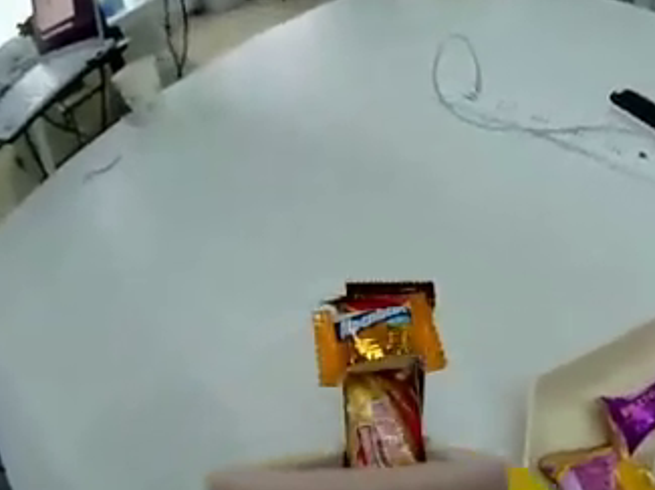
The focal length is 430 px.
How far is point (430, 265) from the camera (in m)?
0.307
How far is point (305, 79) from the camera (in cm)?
53.8
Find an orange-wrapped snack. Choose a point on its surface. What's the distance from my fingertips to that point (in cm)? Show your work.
Where the fingertips would meet: pixel (421, 430), depth ~ 12.8 cm
Orange-wrapped snack: pixel (375, 323), depth ~ 13.6 cm
Ahead = object depth - fingertip depth = 13.6 - 12.8 = 0.8 cm
Right of the fingertips ~ -1.5 cm
Down from the fingertips ~ -3.4 cm
Straight-line distance = sqrt(ahead**2 + right**2 + down**2) = sqrt(0.8**2 + (-1.5)**2 + (-3.4)**2) = 3.8 cm
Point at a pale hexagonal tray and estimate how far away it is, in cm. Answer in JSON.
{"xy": [623, 361], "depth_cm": 22.0}
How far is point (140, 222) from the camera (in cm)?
39.0
